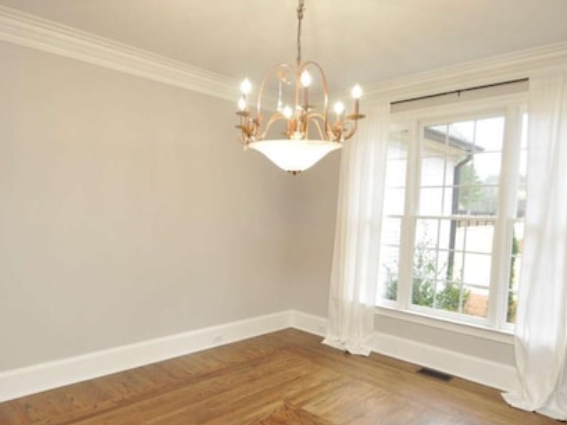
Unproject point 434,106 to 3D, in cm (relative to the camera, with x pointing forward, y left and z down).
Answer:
(419, -145, -102)

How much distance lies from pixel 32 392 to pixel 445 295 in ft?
12.5

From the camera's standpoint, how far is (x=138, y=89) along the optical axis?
12.0ft

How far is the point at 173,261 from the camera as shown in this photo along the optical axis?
3.97m

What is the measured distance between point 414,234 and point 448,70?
1580mm

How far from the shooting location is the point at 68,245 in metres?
3.21

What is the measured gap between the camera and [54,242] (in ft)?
10.3

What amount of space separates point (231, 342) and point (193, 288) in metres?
0.83

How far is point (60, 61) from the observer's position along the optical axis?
125 inches

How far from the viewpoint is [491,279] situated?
12.6ft

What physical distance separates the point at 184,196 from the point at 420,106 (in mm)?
2530

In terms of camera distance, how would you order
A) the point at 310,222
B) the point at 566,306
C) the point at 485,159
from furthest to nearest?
1. the point at 310,222
2. the point at 485,159
3. the point at 566,306

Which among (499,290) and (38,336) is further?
(499,290)

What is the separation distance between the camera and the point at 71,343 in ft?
10.6

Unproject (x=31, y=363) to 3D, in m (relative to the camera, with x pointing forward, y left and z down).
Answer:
(3.00, 1.99, 1.19)

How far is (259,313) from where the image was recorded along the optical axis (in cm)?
490

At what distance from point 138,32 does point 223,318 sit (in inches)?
115

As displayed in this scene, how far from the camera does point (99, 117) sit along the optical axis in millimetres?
3395

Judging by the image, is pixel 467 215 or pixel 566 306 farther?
pixel 467 215

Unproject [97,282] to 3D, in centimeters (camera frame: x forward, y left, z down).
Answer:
(340, 162, 61)

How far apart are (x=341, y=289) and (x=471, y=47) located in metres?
2.60

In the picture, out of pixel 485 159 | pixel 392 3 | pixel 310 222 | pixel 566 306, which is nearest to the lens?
pixel 392 3

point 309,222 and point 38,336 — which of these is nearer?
point 38,336
